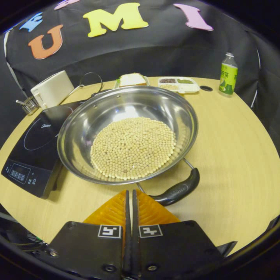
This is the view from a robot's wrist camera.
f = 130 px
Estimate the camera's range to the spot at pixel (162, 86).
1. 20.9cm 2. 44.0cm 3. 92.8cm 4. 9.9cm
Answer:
2. 44.0cm
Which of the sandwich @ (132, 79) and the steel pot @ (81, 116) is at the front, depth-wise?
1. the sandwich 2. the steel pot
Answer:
2. the steel pot
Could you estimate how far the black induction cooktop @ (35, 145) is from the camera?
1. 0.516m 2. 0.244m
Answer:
2. 0.244m
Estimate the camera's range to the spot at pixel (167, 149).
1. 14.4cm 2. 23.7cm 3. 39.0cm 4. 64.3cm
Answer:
2. 23.7cm
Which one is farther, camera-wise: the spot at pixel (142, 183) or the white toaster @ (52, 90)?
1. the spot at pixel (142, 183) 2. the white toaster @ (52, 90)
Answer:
2. the white toaster @ (52, 90)
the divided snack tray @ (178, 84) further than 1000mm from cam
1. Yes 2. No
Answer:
2. No
